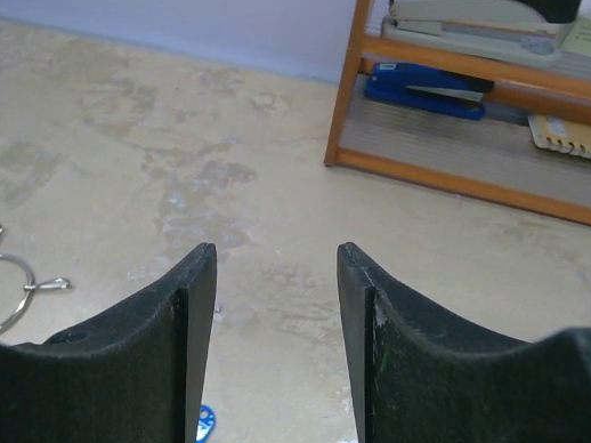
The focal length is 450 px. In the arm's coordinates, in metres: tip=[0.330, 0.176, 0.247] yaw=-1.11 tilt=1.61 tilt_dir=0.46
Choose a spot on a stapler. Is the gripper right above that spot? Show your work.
Stapler: at (512, 21)
Going straight down, the gripper lands at: (271, 436)
Error right in the picture ≈ 0.193 m
Error up in the picture ≈ 0.266 m
Picture right, in the arm's axes = (cos(yaw), sin(yaw)) = (cos(-1.11), sin(-1.11)) = (0.445, -0.896)
Picture up, in the arm's axes = (-sin(yaw), cos(yaw)) = (0.896, 0.445)
Move = error right × picture right + error up × picture up = 0.193 × (0.445, -0.896) + 0.266 × (0.896, 0.445) = (0.324, -0.055) m
Target = tip + move = (0.330, 0.176) + (0.324, -0.055) = (0.654, 0.121) m
Distance to move = √(0.324² + (-0.055)²) = 0.329 m
Lined up (within 0.02 m)? 0.329 ≥ 0.02, so no
